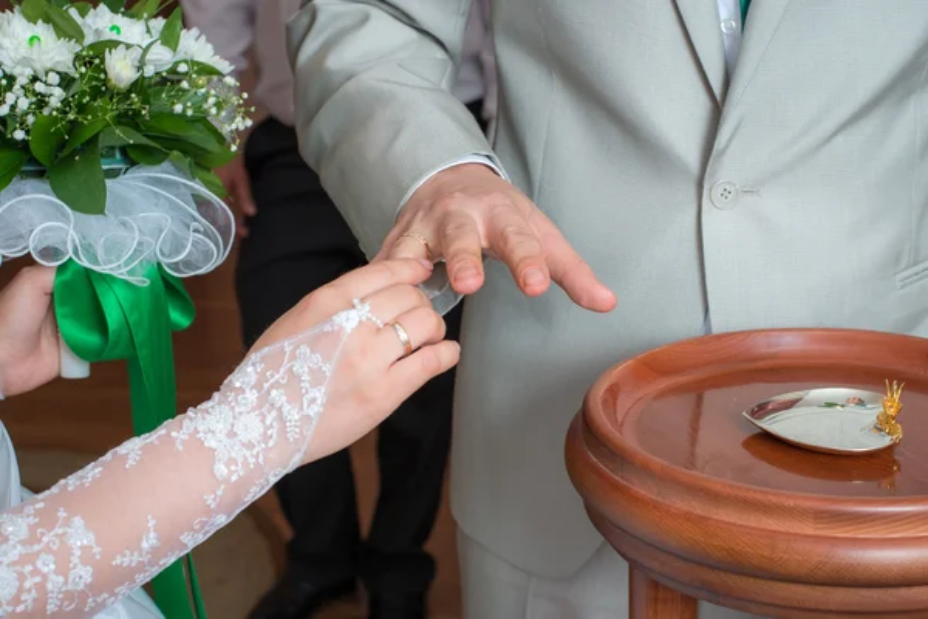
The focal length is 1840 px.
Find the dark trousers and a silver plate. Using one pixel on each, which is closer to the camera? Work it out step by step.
Dark trousers: at (404, 440), depth ≈ 318.0 cm
Silver plate: at (825, 420), depth ≈ 131.5 cm
Comparison: 131.5 < 318.0
Closer: silver plate
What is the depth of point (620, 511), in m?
1.237
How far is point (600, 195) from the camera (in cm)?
158.0
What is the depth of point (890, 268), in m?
1.547
